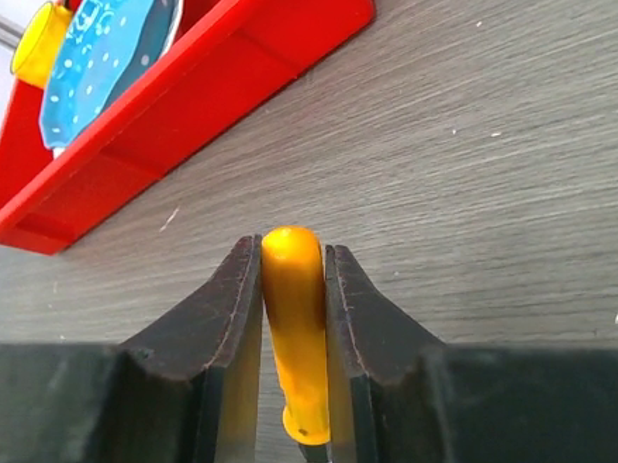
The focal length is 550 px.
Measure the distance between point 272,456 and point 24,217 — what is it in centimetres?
30.7

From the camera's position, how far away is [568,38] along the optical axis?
0.738ft

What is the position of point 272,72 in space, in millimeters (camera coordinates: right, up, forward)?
(-23, 99, 335)

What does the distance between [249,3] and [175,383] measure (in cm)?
26.4

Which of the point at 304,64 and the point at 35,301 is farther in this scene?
the point at 35,301

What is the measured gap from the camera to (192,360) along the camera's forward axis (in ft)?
0.247

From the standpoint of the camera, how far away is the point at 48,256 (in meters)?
0.556

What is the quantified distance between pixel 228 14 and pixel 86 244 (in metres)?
0.300

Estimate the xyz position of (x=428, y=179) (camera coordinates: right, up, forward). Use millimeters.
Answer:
(55, 24, 253)

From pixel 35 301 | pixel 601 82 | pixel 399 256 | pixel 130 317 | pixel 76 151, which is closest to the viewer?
pixel 601 82

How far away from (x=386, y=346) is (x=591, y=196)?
0.151m

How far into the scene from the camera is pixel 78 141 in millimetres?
372

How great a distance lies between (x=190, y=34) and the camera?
0.975 ft

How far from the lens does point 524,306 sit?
0.670 ft

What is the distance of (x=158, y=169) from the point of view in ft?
1.359

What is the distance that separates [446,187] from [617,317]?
8.8 cm

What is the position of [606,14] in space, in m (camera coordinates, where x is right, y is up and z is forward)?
(0.120, 0.088, 0.216)

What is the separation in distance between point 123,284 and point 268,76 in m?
0.200

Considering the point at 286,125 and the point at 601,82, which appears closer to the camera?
the point at 601,82

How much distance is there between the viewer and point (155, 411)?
0.046 m

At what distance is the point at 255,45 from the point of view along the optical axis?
0.310 metres

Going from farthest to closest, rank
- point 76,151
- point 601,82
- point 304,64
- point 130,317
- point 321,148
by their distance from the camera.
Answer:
point 130,317 > point 76,151 > point 304,64 > point 321,148 > point 601,82

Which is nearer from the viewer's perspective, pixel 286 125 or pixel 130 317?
pixel 286 125
